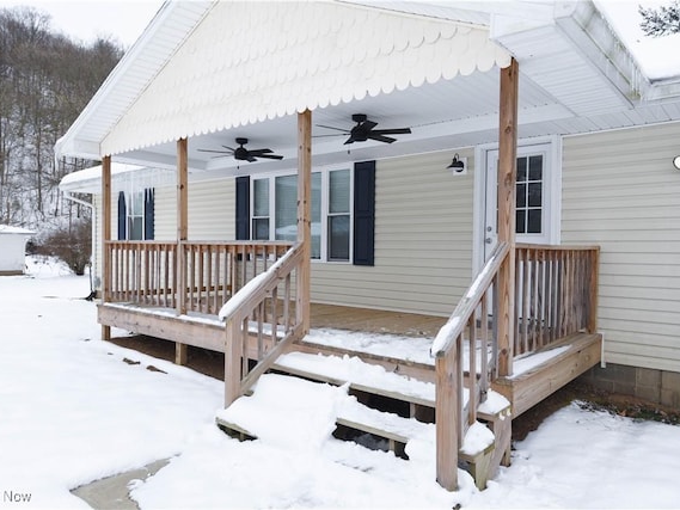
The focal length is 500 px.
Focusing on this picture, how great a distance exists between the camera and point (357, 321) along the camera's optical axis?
5.33 meters

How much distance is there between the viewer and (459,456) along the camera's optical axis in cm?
276

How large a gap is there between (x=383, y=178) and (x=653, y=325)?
3435 mm

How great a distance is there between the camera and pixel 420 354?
148 inches

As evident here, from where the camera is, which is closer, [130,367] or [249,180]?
[130,367]

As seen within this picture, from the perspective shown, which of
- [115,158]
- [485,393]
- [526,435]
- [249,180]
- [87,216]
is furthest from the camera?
[87,216]

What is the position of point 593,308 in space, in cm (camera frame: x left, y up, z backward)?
(-246, -52, -479)

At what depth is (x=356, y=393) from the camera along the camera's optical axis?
12.2 feet

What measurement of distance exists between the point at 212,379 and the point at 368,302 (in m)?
2.38

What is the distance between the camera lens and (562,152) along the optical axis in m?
5.02

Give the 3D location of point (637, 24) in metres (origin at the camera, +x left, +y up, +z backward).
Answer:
(-8.82, 6.84, -14.62)

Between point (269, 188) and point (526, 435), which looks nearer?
point (526, 435)

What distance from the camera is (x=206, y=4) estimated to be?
4873mm

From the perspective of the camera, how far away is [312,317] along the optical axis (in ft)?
18.5

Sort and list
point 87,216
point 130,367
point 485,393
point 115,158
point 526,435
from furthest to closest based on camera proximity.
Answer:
point 87,216 → point 115,158 → point 130,367 → point 526,435 → point 485,393

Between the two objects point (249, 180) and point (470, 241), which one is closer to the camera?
point (470, 241)

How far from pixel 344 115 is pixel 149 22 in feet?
7.34

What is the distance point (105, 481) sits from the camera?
9.78 feet

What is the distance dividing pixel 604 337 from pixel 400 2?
3.63 m

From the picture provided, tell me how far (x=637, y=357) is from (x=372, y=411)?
2834mm

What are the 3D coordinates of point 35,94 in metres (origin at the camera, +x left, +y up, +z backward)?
(15.55, 8.17, -25.58)

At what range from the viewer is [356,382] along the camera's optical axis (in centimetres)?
354

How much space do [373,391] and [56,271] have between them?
2051 cm
